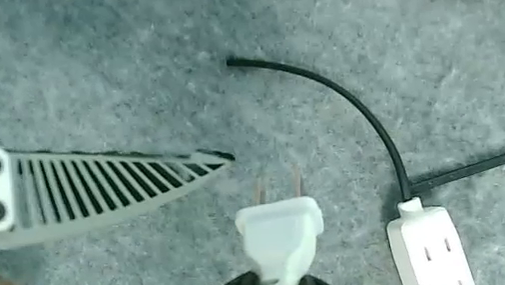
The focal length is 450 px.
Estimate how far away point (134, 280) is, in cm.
23.5
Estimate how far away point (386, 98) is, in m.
0.231
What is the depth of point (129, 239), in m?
0.234
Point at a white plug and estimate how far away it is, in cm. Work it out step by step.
Position in the image: (428, 254)
Endpoints: (398, 267), (461, 245)
Size in the image = sqrt((461 - 398)^2 + (267 - 245)^2) = 67 px
True size: about 3.2 cm
Depth = focal length * true size / size in the image = 450 * 3.2 / 67 = 21.5 cm
